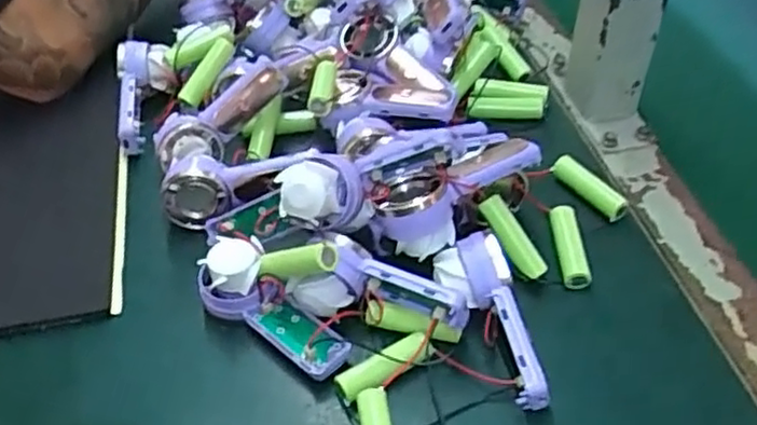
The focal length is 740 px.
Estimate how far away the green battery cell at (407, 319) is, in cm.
37.8
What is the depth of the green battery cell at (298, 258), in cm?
37.0
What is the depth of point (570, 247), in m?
0.403
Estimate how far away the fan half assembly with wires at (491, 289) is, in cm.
37.0
